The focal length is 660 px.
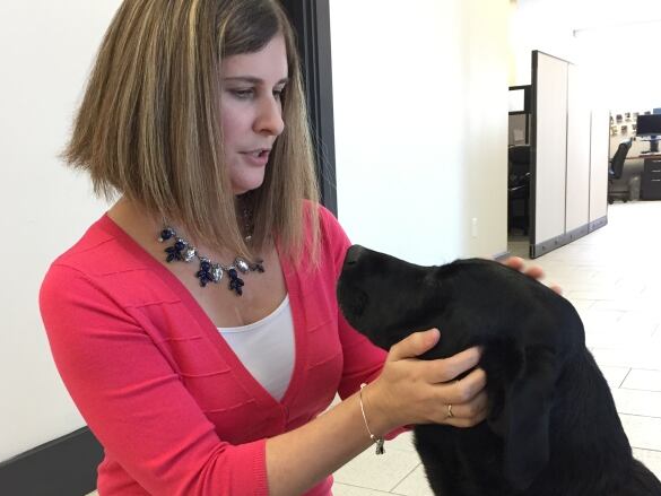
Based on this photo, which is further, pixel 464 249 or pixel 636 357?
pixel 464 249

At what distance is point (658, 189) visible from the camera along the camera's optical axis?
1208cm

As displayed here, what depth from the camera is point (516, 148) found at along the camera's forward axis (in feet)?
24.1

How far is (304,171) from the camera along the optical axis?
1209 mm

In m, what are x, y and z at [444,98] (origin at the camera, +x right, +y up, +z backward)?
(0.76, 0.99, -4.38)

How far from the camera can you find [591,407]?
912mm

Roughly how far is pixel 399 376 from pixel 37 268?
146cm

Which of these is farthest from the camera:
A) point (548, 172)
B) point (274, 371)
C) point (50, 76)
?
point (548, 172)

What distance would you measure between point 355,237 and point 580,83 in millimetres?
4722

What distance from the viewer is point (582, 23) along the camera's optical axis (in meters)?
11.6

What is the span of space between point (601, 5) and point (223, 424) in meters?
10.8

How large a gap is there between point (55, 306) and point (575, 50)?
12735mm

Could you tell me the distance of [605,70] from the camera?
1234 centimetres

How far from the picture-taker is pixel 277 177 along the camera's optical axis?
3.81 feet

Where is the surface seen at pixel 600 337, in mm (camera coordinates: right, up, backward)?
(1443, -478, -3555)

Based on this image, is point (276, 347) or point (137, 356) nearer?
point (137, 356)

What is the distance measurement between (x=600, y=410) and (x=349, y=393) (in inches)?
19.0

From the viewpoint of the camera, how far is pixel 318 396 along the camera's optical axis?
1130 millimetres

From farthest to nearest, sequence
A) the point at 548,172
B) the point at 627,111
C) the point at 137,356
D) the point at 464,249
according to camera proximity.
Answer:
the point at 627,111
the point at 548,172
the point at 464,249
the point at 137,356

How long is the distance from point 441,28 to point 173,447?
3922 millimetres

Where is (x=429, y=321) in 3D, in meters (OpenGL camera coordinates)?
(0.14, -0.11, -0.96)

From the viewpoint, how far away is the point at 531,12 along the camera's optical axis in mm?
9860

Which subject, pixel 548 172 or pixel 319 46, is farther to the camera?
pixel 548 172
